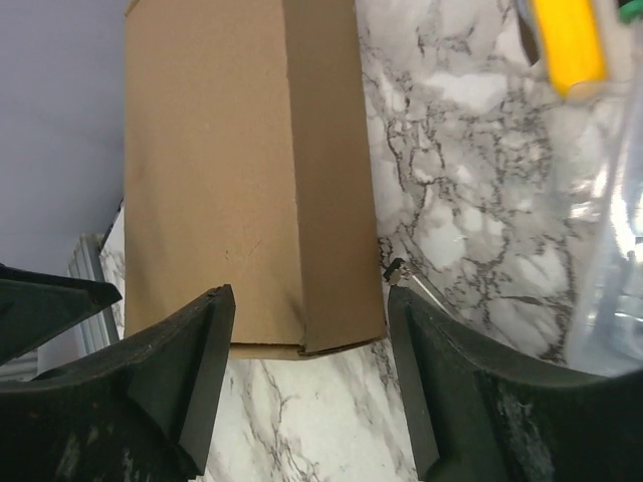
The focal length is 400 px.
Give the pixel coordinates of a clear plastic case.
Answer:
[608, 251]

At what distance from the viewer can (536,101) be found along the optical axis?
6.32 inches

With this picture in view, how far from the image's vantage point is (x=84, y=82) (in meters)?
0.389

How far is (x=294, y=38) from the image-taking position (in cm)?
18.0

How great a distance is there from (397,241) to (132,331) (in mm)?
192

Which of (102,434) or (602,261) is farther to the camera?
(602,261)

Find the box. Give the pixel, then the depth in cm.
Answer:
(251, 181), 18.7 cm

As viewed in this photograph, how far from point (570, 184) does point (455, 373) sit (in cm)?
11.6

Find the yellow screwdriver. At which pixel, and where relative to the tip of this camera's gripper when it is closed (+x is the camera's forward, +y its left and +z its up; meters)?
[568,40], offset (-0.010, -0.093, 0.092)

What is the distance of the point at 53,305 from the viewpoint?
0.201 meters

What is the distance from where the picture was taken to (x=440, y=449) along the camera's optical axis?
0.269ft

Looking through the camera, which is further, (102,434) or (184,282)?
(184,282)

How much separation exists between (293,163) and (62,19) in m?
0.322

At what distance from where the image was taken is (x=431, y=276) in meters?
0.188

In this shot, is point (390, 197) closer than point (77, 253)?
Yes

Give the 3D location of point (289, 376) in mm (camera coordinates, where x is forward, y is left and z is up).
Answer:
(251, 22, -84)

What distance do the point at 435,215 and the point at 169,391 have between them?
14.2cm

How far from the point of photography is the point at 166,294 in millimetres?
236

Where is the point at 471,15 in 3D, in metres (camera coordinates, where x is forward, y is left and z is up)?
(0.181, -0.068, 0.106)

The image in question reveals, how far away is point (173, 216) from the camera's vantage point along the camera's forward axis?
23.3 centimetres
